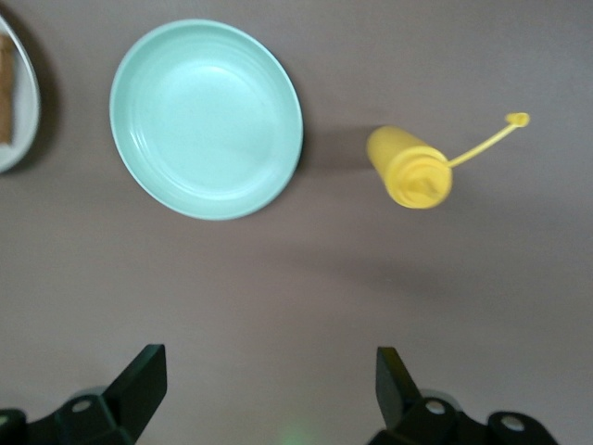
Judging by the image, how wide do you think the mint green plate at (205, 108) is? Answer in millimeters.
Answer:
198 millimeters.
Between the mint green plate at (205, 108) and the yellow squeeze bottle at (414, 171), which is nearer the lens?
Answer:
The yellow squeeze bottle.
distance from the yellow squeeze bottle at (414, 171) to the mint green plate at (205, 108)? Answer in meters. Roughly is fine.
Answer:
0.24 meters.
